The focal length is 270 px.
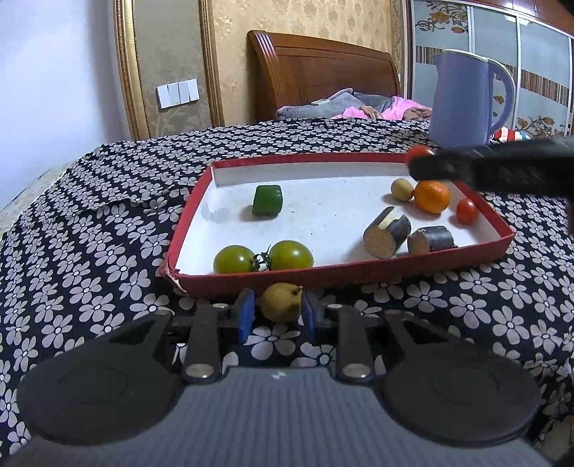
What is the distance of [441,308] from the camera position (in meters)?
0.168

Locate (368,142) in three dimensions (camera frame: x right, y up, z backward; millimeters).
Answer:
(179, 174, -495)

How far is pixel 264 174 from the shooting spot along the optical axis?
337mm

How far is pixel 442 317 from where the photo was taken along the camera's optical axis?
16.0 cm

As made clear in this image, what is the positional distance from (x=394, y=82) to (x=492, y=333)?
2.615 meters

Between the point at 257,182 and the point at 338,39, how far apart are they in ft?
5.863

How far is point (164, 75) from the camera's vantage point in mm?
802

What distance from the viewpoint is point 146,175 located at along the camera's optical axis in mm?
420

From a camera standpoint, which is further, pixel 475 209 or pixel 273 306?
pixel 475 209

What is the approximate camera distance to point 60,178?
49.2 centimetres

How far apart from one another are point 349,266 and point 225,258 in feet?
0.292

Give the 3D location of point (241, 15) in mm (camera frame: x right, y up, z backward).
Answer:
(-174, 993, -945)

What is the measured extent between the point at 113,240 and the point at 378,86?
2203 mm

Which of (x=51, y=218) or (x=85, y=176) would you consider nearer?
(x=51, y=218)

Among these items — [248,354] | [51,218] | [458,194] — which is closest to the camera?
[248,354]

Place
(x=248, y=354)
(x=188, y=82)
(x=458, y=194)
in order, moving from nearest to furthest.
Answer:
(x=248, y=354) < (x=458, y=194) < (x=188, y=82)

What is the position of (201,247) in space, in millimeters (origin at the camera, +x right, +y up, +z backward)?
(-73, -17, -246)

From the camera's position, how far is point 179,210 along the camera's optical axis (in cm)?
29.1

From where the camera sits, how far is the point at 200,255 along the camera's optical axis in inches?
9.36

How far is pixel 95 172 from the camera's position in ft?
1.553

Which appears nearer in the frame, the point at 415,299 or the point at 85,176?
the point at 415,299

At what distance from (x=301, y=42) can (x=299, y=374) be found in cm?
156.6

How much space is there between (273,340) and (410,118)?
1722 millimetres
